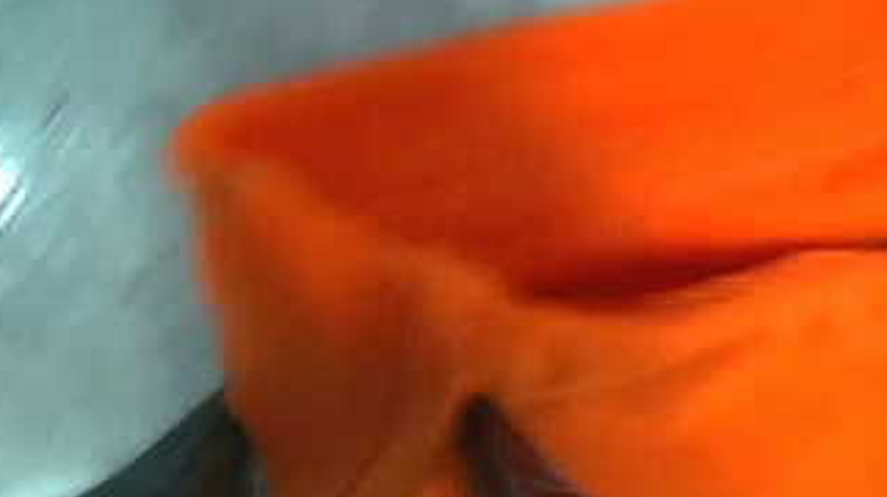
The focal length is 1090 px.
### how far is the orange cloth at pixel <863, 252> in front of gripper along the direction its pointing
1.6cm.

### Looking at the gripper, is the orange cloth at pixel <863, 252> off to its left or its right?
Right.

